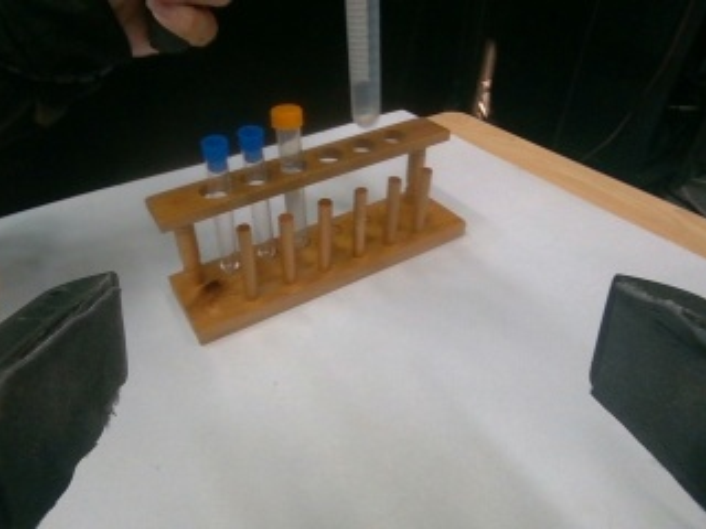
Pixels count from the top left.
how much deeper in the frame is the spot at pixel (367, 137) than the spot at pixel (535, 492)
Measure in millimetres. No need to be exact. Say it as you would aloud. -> one hundred thirty-one millimetres
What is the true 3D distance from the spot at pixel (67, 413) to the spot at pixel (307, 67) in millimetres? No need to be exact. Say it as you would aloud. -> one thousand three hundred sixty-one millimetres
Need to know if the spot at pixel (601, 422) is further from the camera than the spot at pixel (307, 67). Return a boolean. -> false
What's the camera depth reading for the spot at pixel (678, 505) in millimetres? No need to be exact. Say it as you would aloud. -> two hundred forty-eight millimetres
